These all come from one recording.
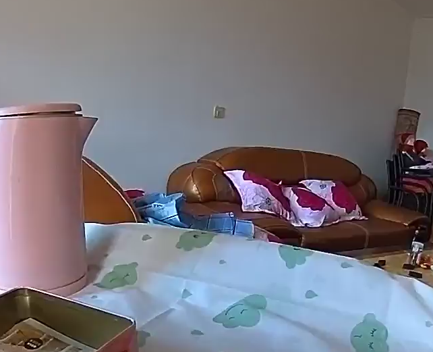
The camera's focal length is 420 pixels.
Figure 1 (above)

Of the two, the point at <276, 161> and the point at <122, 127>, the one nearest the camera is the point at <122, 127>.
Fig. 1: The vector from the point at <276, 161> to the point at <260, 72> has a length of 77cm.
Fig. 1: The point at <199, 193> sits 271cm from the camera.
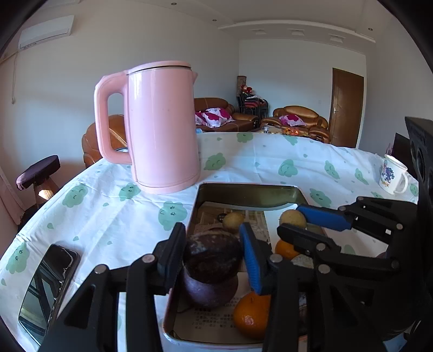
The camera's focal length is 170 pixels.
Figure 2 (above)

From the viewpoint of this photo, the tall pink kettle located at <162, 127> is 25cm away.
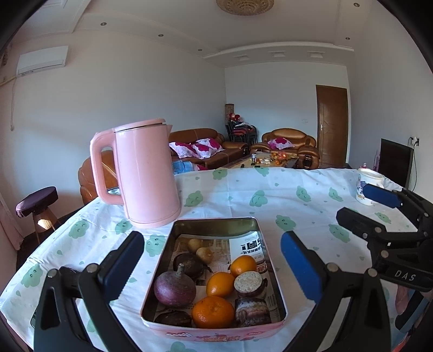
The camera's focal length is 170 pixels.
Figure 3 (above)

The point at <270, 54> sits 296cm from the camera.
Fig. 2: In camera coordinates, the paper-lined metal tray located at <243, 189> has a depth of 24cm.
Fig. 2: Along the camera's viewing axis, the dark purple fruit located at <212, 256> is 9cm out.
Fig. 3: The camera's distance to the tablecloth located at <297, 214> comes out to 36cm.
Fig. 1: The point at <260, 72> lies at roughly 336cm from the camera.
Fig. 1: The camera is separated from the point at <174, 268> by 51cm.
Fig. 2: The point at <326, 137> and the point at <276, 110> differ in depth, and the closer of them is the point at <326, 137>.
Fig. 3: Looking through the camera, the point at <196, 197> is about 46cm away.
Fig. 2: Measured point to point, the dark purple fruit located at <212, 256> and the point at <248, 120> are 349cm apart.
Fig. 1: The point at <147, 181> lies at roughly 291cm from the camera.
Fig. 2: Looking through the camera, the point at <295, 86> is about 324cm away.
